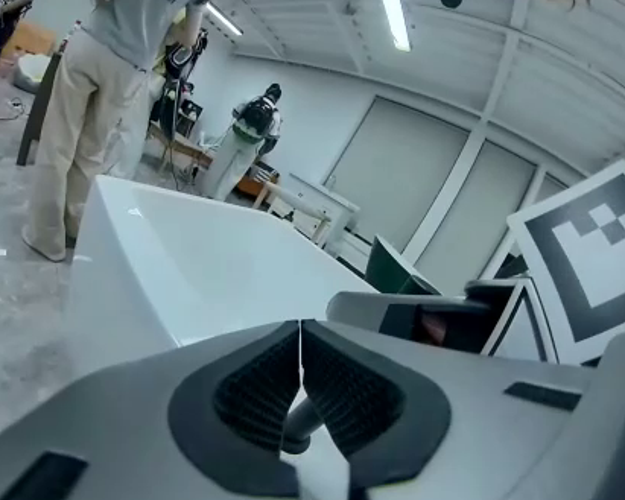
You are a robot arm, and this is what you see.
whats closer to the camera the spot at (387,99) or the spot at (244,91)

The spot at (387,99)

Find which of the spot at (107,170) and the spot at (390,231) lies farther from the camera.

The spot at (390,231)

What distance separates the spot at (218,98) from the camera in m?

Approx. 4.39 m

Find the distance between the spot at (440,284) and the camera. [m]

Approx. 2.96 m

I'd like the distance from the camera to the spot at (415,88). [m]

Approx. 2.68 m

How far does the spot at (415,88) sit from the spot at (244,91) in m?

Approx. 3.54 m

